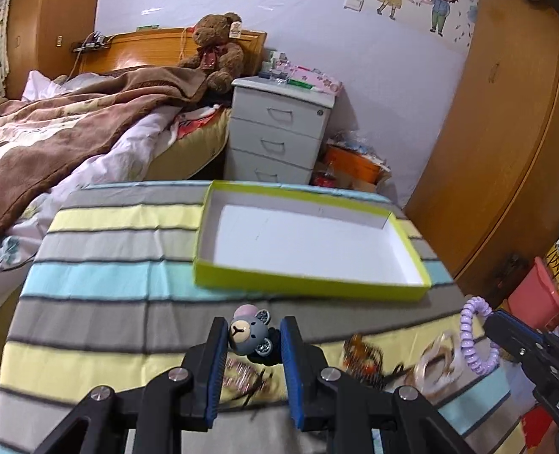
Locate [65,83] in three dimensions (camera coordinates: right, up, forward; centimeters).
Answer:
(-134.0, 101.3, 107.1)

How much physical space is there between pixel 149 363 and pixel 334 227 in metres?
0.296

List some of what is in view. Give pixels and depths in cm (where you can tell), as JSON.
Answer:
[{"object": "green-walled box", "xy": [310, 282], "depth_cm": 24.3}, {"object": "grey bear-face charm", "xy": [249, 335], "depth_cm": 10.7}, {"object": "purple spiral hair tie", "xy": [470, 339]}, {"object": "striped cloth", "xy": [96, 271], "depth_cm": 21.7}]

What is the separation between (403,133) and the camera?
4.249 ft

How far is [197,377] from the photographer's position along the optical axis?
0.072 metres

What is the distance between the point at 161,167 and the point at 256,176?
0.489m

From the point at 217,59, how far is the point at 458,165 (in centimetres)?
114.2

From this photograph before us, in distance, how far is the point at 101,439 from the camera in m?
0.038

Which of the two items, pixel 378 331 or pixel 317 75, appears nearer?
pixel 378 331

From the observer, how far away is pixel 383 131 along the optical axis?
1.322 metres

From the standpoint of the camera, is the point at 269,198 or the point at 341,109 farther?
the point at 341,109

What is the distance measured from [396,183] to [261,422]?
1.558 m

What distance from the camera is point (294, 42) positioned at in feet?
3.793

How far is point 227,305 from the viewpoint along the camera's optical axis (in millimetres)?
231

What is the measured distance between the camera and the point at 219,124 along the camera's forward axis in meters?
1.005

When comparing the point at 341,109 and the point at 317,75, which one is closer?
the point at 317,75

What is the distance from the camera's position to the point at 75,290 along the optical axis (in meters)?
0.192

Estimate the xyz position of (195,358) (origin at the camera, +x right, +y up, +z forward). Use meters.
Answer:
(-0.031, -0.048, 0.083)
